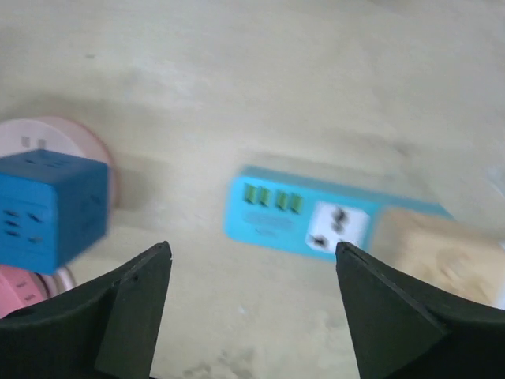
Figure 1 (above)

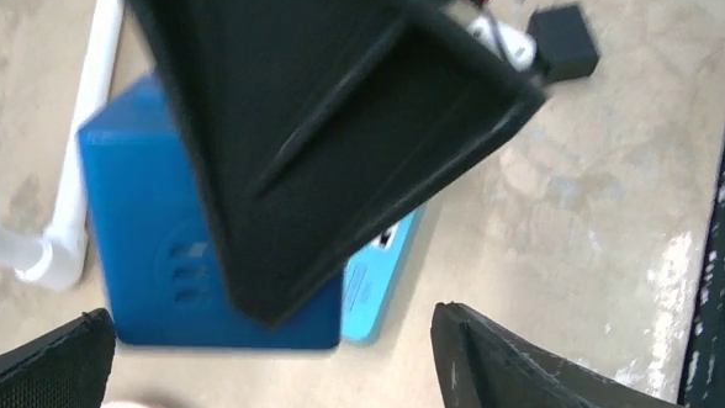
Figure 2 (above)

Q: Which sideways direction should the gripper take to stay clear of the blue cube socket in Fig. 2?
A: right
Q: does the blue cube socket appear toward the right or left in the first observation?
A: left
